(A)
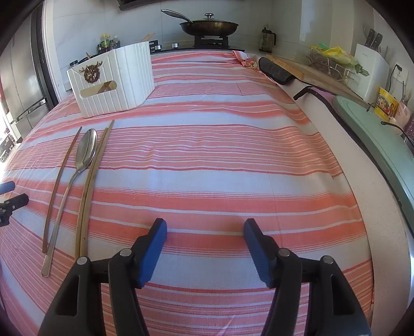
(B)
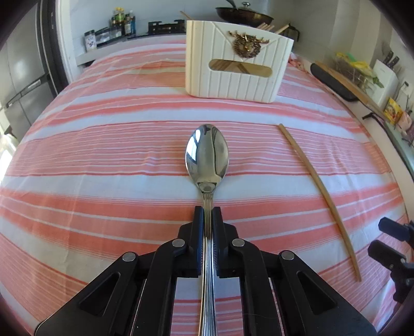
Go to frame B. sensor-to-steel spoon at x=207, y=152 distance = 0.144 m.
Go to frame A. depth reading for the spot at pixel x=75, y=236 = 0.101 m.
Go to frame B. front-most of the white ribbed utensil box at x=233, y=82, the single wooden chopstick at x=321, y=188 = The single wooden chopstick.
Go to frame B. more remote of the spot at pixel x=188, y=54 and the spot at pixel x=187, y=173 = The spot at pixel x=188, y=54.
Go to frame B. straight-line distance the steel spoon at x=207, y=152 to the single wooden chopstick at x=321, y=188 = 0.136 m.
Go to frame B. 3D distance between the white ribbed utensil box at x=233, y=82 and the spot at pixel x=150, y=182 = 0.184 m.
